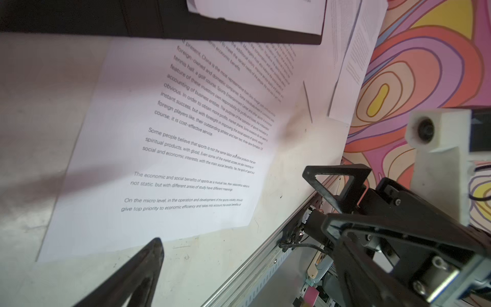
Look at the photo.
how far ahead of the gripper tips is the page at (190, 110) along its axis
8 cm.
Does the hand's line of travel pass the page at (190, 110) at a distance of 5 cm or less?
No.
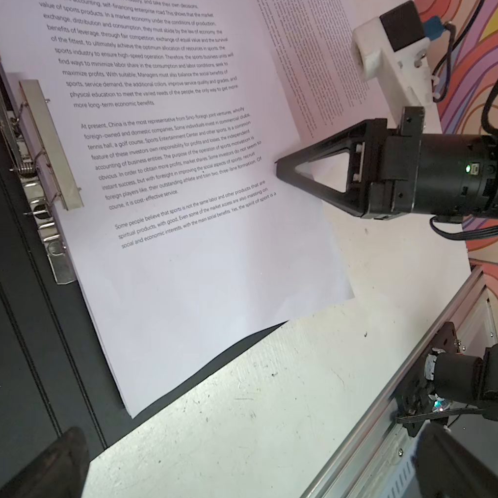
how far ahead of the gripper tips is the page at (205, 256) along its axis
18 cm.
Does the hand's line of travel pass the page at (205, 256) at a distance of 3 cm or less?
No.
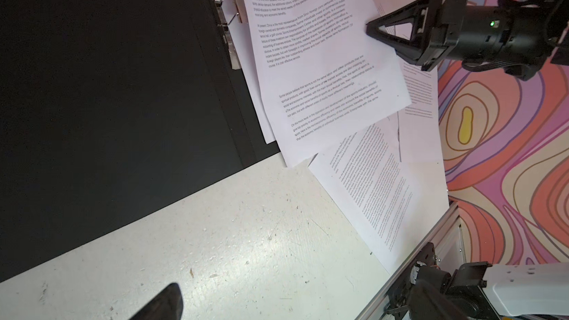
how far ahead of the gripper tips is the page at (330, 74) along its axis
32 cm.
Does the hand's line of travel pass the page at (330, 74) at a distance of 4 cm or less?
No.
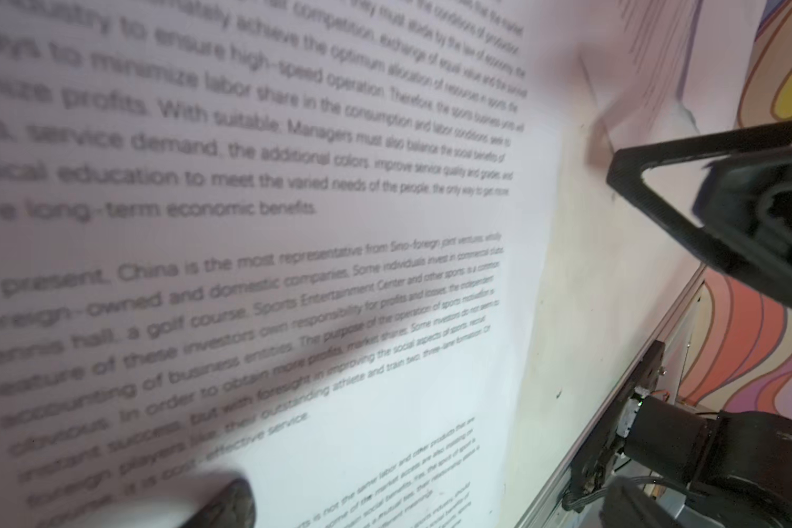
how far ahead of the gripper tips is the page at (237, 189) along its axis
2 cm.
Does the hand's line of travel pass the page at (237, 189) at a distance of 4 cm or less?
No.
